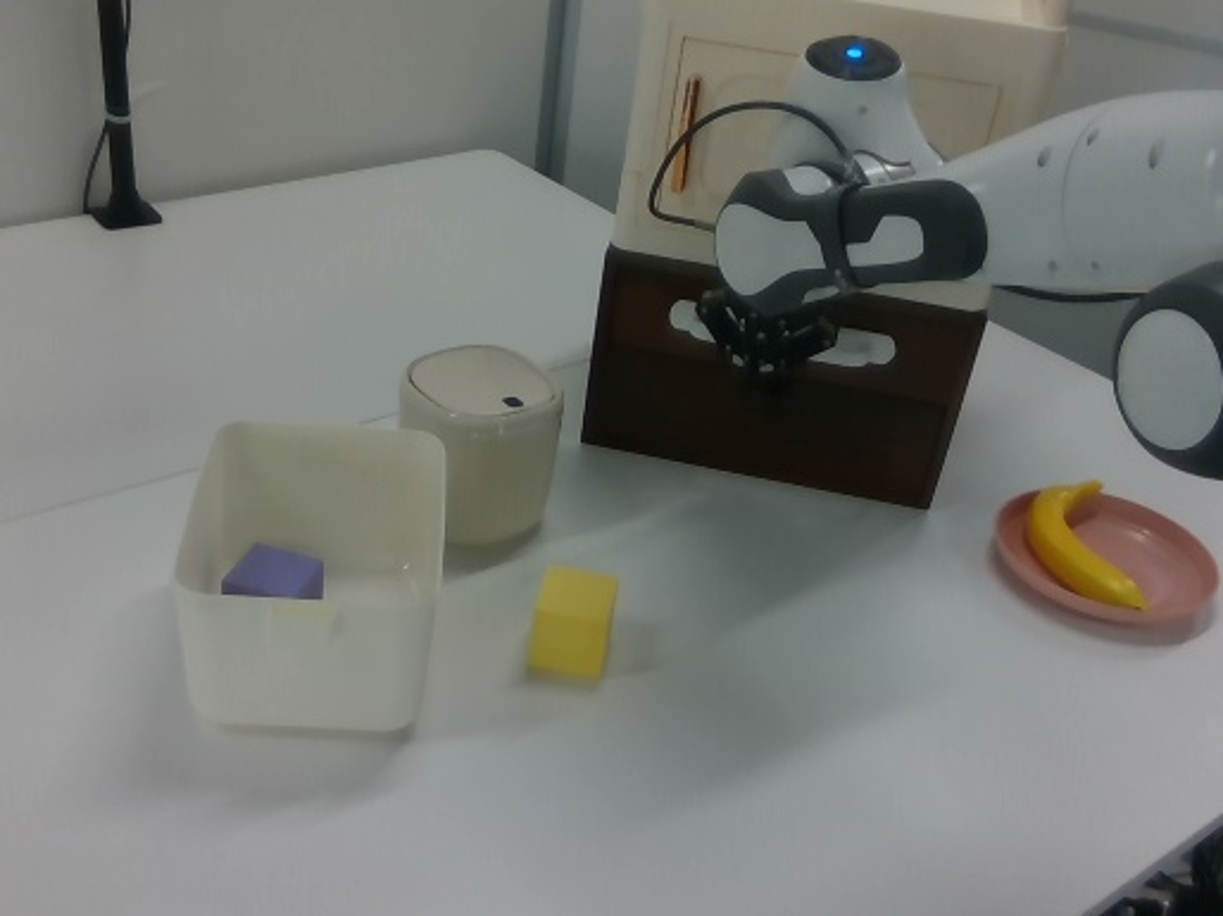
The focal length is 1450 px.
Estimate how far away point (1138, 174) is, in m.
0.75
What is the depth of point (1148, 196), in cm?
74.5
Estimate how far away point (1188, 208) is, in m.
0.73
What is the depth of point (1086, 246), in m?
0.79
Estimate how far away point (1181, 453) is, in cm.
68.6
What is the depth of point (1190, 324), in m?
0.67
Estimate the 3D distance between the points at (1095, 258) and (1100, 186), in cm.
4.1
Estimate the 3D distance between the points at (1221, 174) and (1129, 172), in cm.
5.2
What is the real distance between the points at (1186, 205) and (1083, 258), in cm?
8.0
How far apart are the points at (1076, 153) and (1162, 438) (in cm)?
19.1
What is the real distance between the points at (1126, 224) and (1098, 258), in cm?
3.3
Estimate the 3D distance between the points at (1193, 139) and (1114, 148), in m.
0.05
